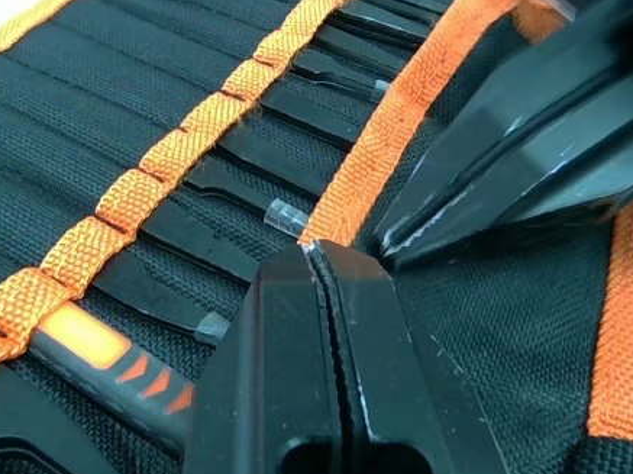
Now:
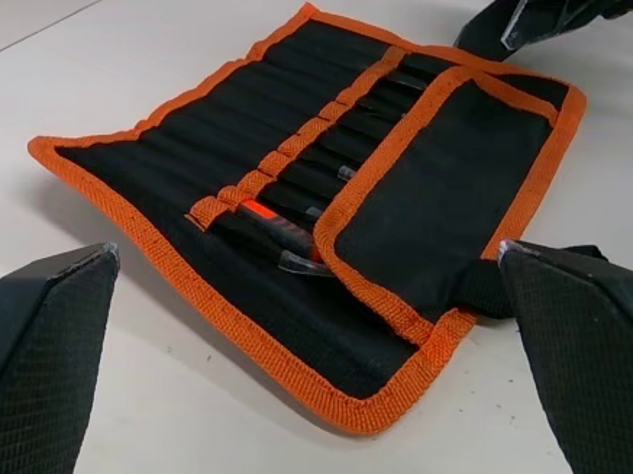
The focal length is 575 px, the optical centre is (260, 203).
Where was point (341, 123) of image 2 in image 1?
[265, 105]
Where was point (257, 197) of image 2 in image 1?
[84, 295]
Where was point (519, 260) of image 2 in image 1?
on the gripper
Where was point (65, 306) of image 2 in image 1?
on the gripper
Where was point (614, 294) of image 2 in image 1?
on the gripper
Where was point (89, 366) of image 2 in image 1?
on the gripper
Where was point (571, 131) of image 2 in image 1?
out of view
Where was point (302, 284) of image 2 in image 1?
out of view
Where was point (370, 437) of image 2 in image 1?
out of view
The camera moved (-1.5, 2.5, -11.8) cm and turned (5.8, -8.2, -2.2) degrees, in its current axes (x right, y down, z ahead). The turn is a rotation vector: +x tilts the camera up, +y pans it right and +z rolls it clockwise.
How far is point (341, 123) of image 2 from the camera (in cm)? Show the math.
Same point in image 1: (265, 105)
Lens distortion: small
Without the rotation = (265, 105) rotated by (-5.8, 8.2, 2.2) degrees = (350, 165)
Shift in y = 165 − 123 = 42 px
Pixels from centre = 165 − 203 = -38 px
Depth = (focal length × move down − pixels from centre × move ahead) ÷ shift = (575 × 2.5 − (-38) × (-11.8)) ÷ 42 = (1437.5 − 448.4) ÷ 42 = 989.1 ÷ 42 = 23.6 cm
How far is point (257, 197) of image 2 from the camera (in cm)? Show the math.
Same point in image 1: (84, 295)
Lens distortion: small
Without the rotation = (84, 295) rotated by (-5.8, 8.2, 2.2) degrees = (164, 347)
Shift in y = 347 − 197 = 150 px
Pixels from centre = 347 − 203 = 144 px
Depth = (focal length × move down − pixels from centre × move ahead) ÷ shift = (575 × 2.5 − 144 × (-11.8)) ÷ 150 = (1437.5 − (-1699.2)) ÷ 150 = 3136.7 ÷ 150 = 20.9 cm
